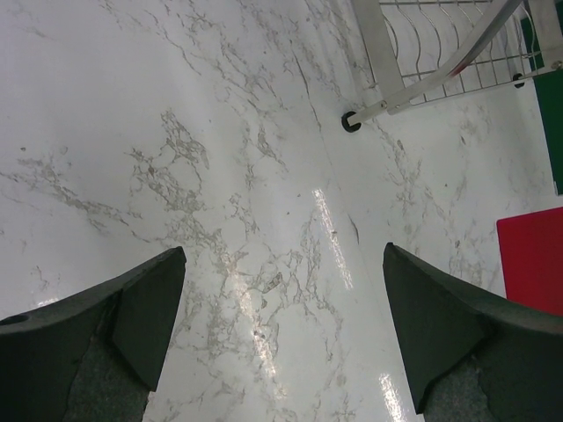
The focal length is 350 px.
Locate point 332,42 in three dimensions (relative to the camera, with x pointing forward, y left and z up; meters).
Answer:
(0.397, -0.053, 0.196)

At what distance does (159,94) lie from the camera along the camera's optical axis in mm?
302

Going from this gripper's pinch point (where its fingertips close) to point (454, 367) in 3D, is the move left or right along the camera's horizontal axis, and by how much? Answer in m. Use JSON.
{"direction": "right", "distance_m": 0.044}

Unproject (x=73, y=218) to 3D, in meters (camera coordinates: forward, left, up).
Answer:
(0.264, 0.165, -0.005)

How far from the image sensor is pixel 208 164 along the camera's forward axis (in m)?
0.318

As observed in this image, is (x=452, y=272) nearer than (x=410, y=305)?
No

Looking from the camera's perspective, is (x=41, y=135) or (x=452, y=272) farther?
(x=452, y=272)

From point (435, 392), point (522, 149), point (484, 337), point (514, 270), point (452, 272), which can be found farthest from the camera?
point (522, 149)

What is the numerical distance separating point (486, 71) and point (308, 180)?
0.384 meters

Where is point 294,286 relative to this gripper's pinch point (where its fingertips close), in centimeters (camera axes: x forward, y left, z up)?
(20.1, -0.9, -5.6)

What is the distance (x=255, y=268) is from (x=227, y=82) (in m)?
0.182

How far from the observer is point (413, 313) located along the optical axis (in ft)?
0.372

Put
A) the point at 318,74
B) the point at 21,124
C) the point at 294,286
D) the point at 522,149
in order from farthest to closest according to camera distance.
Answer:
the point at 522,149 > the point at 318,74 > the point at 294,286 > the point at 21,124

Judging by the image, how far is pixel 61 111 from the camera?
0.266 m

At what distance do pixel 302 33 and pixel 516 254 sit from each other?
0.460 meters

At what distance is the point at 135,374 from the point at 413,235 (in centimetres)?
39.1

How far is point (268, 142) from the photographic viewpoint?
34.8cm

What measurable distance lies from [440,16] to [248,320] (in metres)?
0.494

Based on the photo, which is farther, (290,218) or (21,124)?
(290,218)

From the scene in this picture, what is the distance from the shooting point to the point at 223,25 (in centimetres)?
33.5

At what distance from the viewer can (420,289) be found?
0.108 metres

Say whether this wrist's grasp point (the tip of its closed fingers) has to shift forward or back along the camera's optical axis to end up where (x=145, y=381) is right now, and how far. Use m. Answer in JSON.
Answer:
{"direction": "back", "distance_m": 0.041}

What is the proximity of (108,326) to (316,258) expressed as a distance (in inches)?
11.38

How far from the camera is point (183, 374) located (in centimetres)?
29.4

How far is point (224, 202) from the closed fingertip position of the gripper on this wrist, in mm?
184

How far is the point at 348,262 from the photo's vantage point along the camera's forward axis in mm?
384

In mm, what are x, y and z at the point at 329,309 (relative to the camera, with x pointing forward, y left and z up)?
(368, -46, -104)
